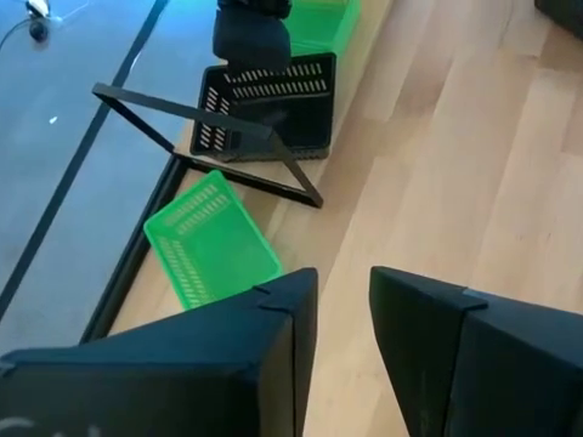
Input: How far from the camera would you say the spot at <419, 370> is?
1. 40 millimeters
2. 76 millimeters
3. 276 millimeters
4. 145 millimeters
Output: 2
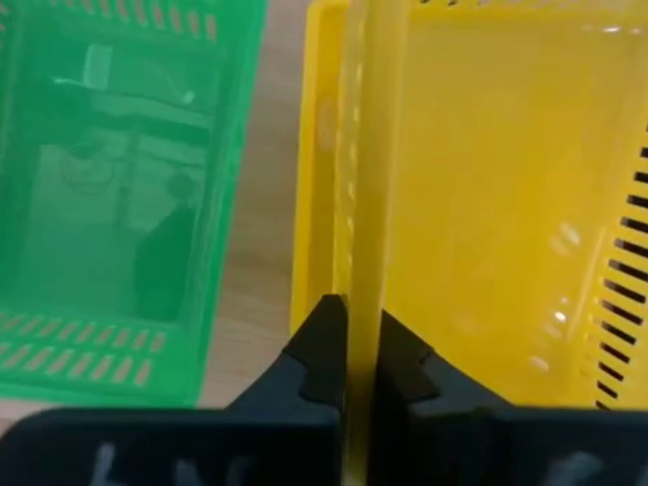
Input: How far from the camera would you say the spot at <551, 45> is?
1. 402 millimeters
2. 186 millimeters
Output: 2
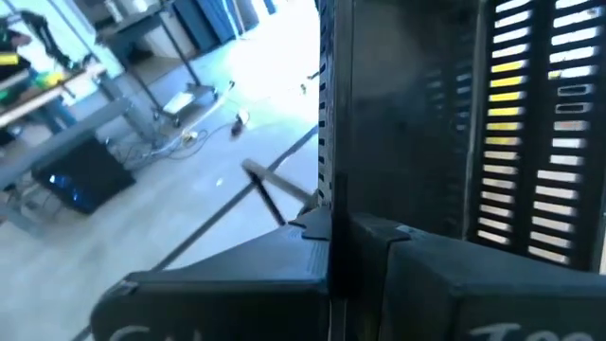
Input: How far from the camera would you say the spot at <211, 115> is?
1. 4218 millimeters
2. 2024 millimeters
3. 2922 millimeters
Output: 3
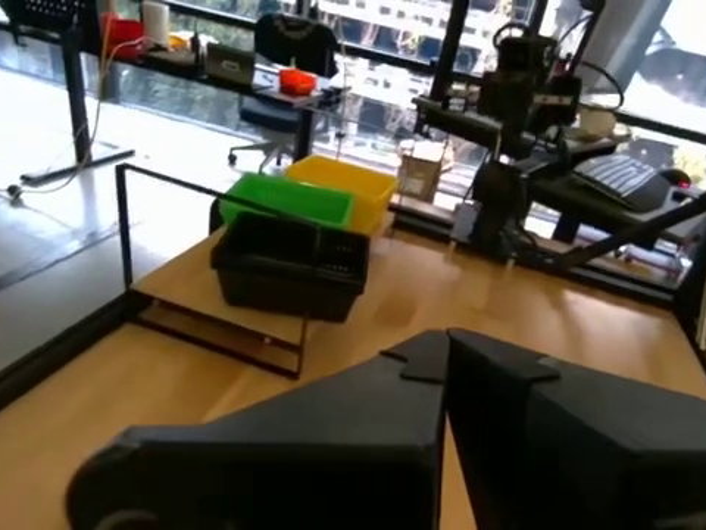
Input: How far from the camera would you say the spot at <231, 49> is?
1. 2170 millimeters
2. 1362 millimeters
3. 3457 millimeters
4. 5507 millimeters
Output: 1
